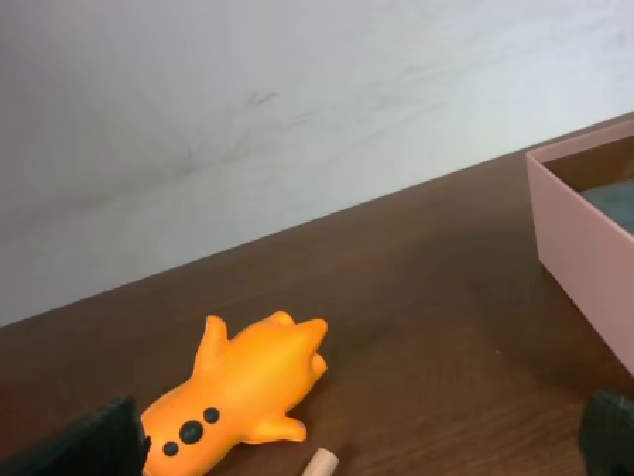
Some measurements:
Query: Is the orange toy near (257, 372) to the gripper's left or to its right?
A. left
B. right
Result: A.
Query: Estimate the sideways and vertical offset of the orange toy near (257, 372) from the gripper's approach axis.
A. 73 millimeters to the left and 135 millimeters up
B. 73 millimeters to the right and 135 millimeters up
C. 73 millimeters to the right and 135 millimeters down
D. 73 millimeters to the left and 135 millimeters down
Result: D.
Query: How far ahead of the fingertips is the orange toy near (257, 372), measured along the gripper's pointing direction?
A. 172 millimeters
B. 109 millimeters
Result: A.
